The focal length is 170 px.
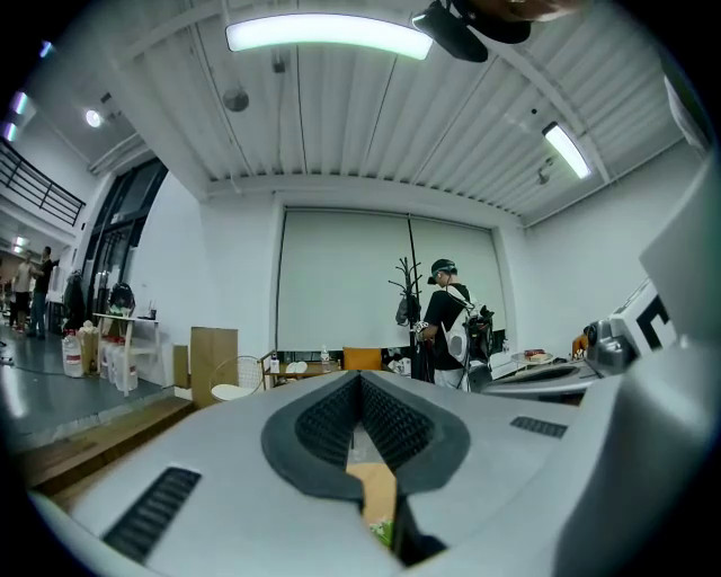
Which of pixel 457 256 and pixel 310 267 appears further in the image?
pixel 457 256

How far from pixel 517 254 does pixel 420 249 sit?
2.12m

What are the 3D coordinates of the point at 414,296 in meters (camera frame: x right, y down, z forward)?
(0.574, 0.090, 1.785)

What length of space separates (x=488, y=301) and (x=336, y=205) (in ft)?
9.24

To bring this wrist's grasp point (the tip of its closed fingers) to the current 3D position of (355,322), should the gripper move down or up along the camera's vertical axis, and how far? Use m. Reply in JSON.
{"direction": "down", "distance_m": 0.357}

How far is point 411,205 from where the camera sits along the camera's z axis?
7.434ft

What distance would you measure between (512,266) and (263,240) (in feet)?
12.76

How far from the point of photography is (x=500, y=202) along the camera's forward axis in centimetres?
240.0

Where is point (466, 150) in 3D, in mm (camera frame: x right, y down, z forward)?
(1303, -1696, 1551)

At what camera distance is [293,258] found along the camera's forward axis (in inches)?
80.16

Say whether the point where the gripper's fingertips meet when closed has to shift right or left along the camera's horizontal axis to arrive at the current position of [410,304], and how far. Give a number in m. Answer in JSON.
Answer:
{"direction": "right", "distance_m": 0.518}

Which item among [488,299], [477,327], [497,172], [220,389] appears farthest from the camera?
[488,299]

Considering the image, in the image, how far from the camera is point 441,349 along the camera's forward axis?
107.8cm

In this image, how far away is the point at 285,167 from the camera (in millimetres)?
1819

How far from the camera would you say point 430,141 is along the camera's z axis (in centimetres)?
152.6

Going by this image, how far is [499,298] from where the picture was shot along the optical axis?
8.202ft

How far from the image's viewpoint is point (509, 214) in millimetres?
2631

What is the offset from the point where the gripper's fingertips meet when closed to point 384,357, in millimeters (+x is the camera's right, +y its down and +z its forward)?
(293, 810, 1919)

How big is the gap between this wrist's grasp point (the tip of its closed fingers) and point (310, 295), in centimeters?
197.1

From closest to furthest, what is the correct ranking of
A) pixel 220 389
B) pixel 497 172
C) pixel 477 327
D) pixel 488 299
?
pixel 477 327 → pixel 220 389 → pixel 497 172 → pixel 488 299

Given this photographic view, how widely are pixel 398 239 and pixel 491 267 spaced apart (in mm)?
1833

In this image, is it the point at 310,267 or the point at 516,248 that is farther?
the point at 516,248

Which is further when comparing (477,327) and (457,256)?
(457,256)

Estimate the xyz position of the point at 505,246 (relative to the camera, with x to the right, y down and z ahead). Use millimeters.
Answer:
(2615, -767, 2504)

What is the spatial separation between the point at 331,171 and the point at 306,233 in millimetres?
913

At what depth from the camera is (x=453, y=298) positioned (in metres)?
1.02

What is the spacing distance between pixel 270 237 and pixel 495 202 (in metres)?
3.67
